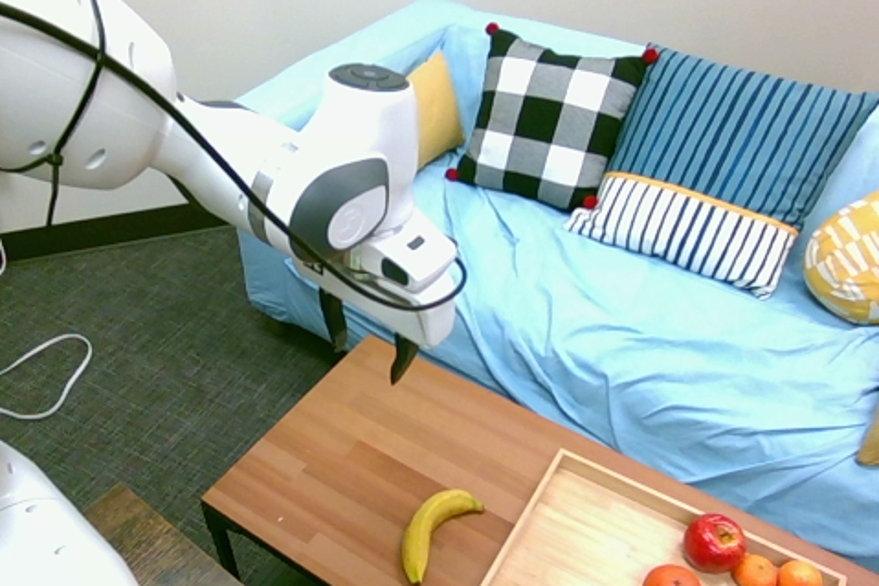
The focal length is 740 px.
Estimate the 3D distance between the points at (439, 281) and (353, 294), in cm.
11.6
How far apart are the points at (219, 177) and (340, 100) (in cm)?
12.2
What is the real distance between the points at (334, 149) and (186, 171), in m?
0.13
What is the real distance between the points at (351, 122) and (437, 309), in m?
0.21
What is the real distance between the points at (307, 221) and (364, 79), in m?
0.14
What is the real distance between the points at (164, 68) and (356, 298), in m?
0.43
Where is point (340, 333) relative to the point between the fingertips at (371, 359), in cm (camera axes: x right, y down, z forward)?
-3.8, -3.0, -0.8
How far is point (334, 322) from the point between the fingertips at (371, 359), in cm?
6.3
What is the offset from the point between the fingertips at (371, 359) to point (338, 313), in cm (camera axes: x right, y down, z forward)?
-3.9, -5.2, -3.0
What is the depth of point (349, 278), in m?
0.79
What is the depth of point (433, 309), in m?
0.73
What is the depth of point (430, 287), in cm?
72.1
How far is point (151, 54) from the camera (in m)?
0.39
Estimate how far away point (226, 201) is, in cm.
64.3
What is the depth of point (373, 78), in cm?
62.8
